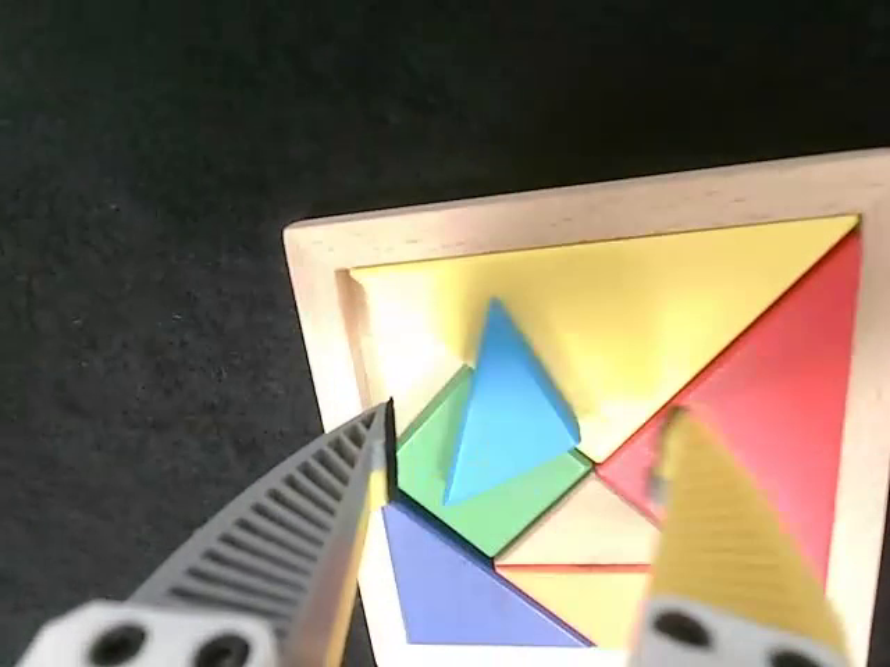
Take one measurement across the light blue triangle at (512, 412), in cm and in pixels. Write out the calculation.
True span: about 2.4 cm
Opposite edges: (467, 401), (578, 428)
Apparent span = sqrt((578 - 467)^2 + (428 - 401)^2) = 114 px
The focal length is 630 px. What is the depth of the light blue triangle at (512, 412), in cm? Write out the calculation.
Distance = focal length * true span / apparent span = 630 * 2.4 / 114 = 13.3 cm
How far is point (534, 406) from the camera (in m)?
0.134
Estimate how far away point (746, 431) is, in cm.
13.2
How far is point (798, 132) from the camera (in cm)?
11.6
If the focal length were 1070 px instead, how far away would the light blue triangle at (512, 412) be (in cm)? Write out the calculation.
Distance = focal length * true span / apparent span = 1070 * 2.4 / 114 = 22.5 cm
